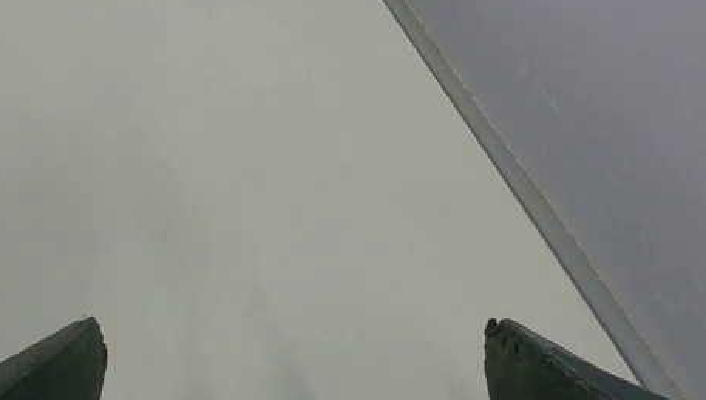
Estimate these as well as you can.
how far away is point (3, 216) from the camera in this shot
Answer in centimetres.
Estimated at 27 cm.
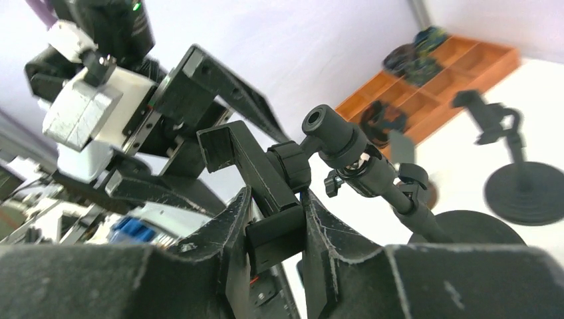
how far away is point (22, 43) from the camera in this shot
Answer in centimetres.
Estimated at 62 cm.
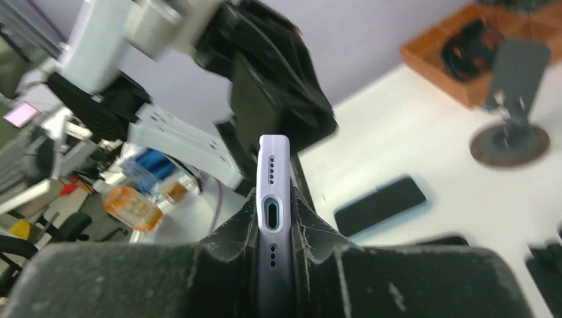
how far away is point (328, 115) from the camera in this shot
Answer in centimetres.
Estimated at 28 cm.
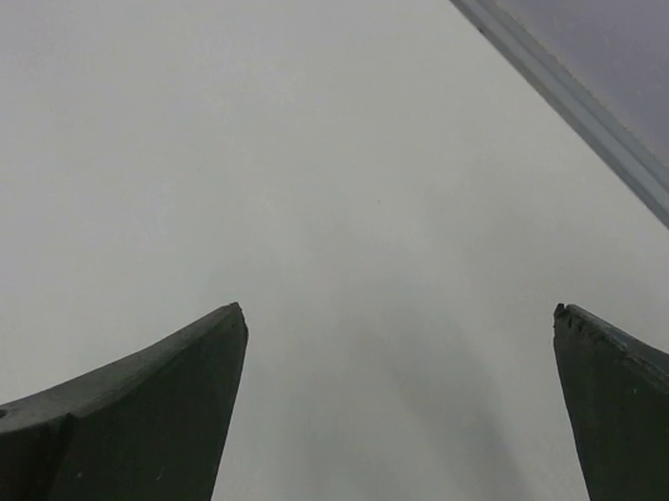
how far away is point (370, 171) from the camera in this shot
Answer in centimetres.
Estimated at 28 cm.
